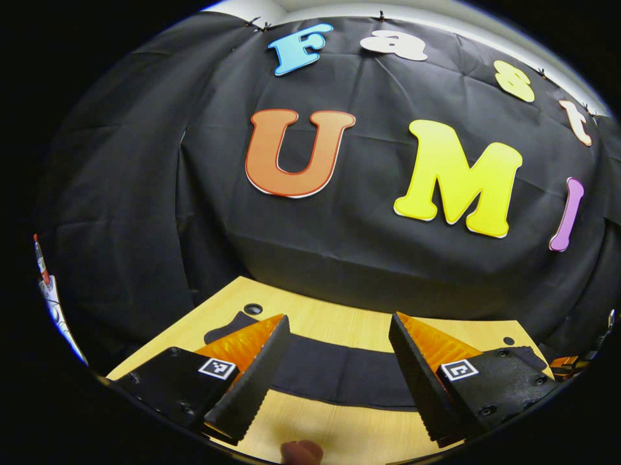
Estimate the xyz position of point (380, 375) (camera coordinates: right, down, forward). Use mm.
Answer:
(135, 355, 329)

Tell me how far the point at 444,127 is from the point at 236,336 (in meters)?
0.633

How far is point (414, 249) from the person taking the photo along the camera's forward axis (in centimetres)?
49.9

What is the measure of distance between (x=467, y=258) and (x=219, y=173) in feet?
2.718

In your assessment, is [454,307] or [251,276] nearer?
[454,307]

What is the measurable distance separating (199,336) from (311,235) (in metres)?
0.448

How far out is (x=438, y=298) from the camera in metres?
0.517

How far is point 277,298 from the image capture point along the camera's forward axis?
637 millimetres

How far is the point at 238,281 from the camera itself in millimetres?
707

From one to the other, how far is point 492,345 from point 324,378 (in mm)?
555

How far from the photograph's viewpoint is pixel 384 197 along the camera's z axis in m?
0.506

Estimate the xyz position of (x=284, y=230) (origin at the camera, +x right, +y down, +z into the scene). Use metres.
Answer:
(-0.078, -0.006, 0.627)

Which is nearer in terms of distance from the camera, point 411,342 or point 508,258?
point 411,342

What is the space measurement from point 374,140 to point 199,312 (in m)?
0.725

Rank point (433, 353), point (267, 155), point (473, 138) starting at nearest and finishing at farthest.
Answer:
point (433, 353)
point (473, 138)
point (267, 155)

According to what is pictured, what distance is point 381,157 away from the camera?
49.2 cm

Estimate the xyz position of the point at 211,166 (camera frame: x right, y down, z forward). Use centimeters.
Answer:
(-35.2, -25.7, 63.1)

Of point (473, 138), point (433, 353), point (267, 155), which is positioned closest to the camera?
point (433, 353)

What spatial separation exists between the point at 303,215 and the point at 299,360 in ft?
1.437

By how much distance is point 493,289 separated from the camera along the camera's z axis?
437 millimetres

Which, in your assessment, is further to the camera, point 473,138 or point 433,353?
point 473,138

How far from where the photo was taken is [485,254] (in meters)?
0.430

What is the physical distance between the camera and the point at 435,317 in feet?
1.780
